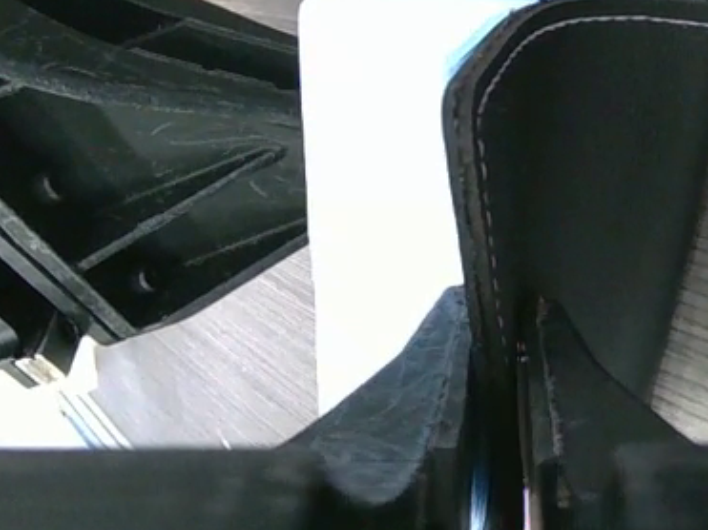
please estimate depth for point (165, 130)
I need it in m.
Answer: It's roughly 0.177 m from the lens.
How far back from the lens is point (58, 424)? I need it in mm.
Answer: About 845 mm from the camera.
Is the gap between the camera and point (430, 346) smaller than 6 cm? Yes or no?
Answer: no
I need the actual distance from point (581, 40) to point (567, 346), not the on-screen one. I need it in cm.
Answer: Close to 4.2 cm.
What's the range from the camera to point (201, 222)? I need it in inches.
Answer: I'd say 7.6 in.
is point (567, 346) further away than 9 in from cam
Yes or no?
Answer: no
